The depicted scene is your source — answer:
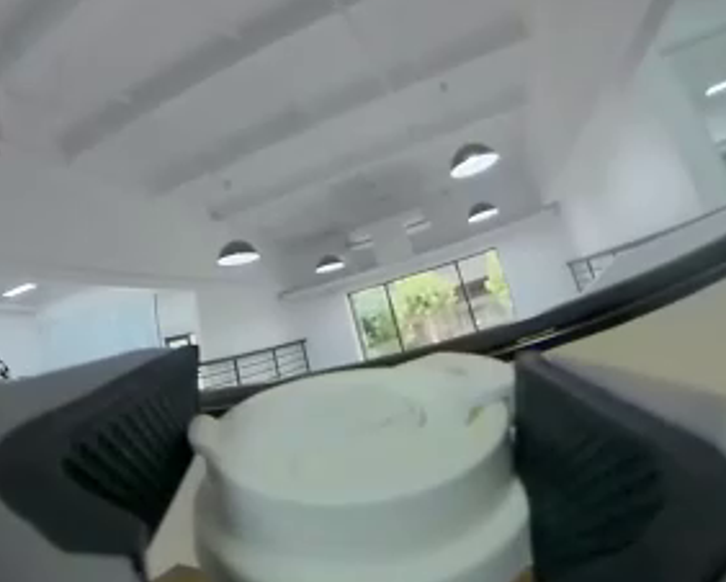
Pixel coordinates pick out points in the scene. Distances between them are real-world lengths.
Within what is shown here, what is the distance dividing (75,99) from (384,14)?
323.9cm

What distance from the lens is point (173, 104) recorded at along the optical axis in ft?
11.218

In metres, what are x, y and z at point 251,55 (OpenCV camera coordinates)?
(-1.027, -2.052, 2.930)

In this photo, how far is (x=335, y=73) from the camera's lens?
11.759 ft

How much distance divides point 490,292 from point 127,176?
5.637 m

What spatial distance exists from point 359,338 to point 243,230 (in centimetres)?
255.3

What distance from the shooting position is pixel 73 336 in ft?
18.969

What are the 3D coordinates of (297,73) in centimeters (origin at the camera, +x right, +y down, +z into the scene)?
(-67.9, -216.5, 345.1)

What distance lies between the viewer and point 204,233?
5.690 metres

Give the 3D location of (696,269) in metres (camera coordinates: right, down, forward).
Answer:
(0.406, 0.001, 0.402)

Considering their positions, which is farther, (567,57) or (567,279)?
(567,279)

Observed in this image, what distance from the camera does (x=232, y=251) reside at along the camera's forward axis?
4452 millimetres

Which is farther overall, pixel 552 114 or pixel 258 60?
pixel 552 114

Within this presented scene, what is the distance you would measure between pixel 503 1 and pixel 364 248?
167.14 inches

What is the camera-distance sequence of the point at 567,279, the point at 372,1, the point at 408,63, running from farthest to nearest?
the point at 567,279
the point at 408,63
the point at 372,1

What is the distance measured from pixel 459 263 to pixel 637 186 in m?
3.311

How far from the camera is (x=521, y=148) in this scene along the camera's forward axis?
5895 mm

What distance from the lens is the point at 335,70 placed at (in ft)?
11.665

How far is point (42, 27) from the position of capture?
1879 mm

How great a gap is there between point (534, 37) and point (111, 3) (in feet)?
13.808

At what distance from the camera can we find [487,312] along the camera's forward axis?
626.9 cm

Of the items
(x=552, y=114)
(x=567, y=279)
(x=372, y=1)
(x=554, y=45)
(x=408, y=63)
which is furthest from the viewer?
(x=567, y=279)
